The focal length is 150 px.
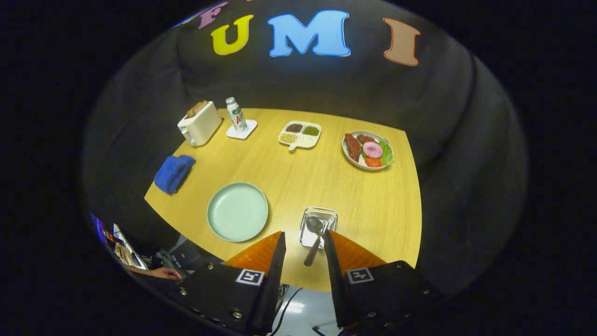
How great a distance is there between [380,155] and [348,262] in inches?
18.82

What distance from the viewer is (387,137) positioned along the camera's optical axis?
580 mm

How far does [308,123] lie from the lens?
0.64 meters

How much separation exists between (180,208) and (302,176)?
479 mm

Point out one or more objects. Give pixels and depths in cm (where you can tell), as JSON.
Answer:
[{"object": "bottle", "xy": [236, 115], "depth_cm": 55.8}, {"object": "pale green plate", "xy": [237, 211], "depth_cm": 41.4}, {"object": "blue cloth", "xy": [173, 173], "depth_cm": 43.7}, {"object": "wire cutlery holder", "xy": [326, 215]}, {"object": "divided snack tray", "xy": [300, 134], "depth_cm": 59.8}, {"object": "white toaster", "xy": [199, 123], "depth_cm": 54.2}]

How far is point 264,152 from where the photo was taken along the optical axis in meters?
0.56

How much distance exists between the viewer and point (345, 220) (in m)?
0.39

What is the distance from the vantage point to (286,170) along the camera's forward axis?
19.87 inches

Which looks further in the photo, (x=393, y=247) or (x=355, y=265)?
(x=393, y=247)

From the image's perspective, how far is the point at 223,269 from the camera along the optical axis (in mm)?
62

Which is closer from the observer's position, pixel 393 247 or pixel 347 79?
pixel 393 247

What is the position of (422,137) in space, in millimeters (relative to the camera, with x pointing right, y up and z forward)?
(613, 211, 576)

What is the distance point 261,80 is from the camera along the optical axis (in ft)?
2.00

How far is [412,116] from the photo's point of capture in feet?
1.70

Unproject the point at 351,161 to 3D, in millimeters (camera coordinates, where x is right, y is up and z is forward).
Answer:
(164, 49, 488)

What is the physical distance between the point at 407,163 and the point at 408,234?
1.024ft

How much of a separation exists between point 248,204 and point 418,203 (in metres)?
0.55

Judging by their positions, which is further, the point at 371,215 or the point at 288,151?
the point at 288,151
